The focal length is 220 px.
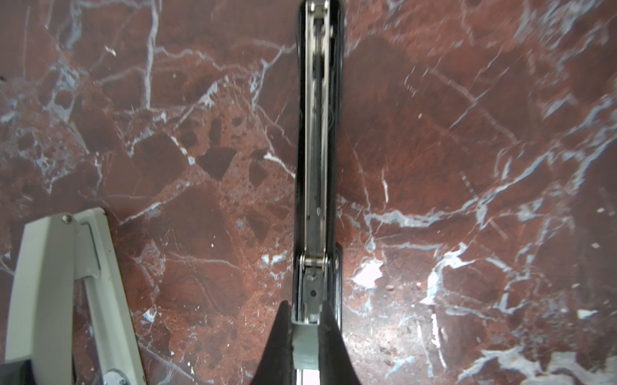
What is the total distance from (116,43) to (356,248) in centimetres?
24.1

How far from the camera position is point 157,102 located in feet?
0.56

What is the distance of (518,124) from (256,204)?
0.557 feet

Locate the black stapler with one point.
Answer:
(319, 133)

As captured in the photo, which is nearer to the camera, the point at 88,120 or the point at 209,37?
the point at 209,37

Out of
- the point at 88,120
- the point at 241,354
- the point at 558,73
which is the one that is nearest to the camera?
the point at 558,73

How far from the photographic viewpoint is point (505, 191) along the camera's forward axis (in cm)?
12.8

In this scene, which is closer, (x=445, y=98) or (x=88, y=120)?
(x=445, y=98)

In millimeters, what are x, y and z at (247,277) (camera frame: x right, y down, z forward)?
(-44, 59, 158)

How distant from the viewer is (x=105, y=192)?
179 millimetres

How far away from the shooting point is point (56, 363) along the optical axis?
0.13m

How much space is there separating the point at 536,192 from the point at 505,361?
96 mm

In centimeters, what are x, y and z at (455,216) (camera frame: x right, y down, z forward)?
(9.1, 1.4, 13.3)

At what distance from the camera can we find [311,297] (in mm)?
120

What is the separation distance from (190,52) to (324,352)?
0.20 metres

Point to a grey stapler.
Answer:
(50,283)

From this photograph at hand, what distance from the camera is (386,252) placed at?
0.461ft

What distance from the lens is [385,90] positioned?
0.14 m

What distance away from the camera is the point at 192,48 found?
0.16 meters
